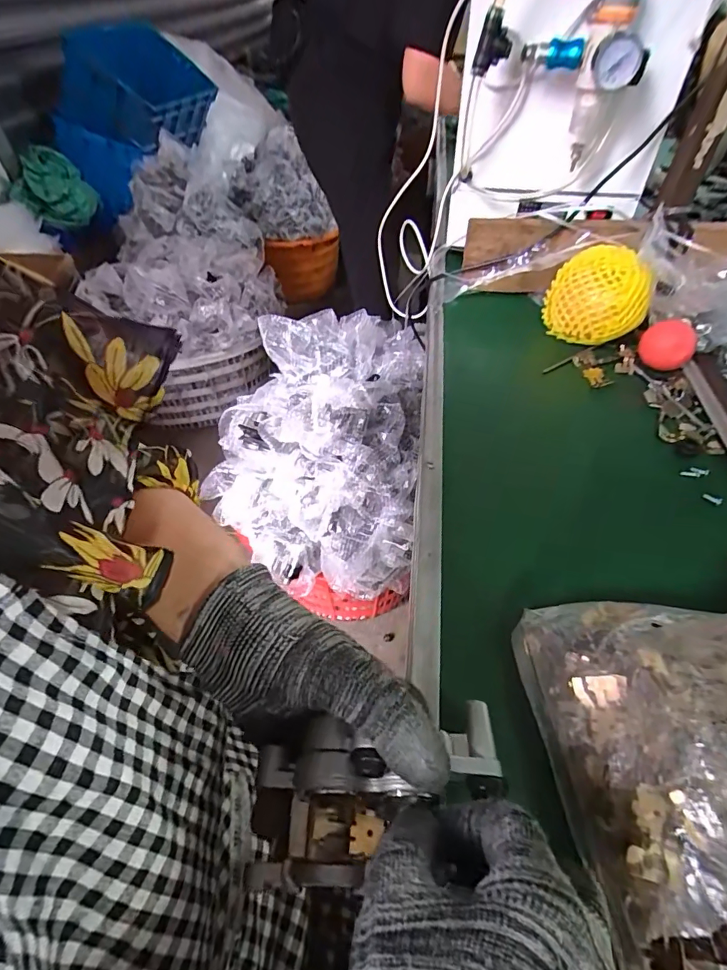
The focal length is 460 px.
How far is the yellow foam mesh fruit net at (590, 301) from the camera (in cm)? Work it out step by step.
Opposite edges: (544, 294), (652, 294)
True size ≈ 11.8 cm
Apparent size = 652 - 544 = 108 px
Depth = focal length × true size / apparent size = 460 × 11.8 / 108 = 50.3 cm
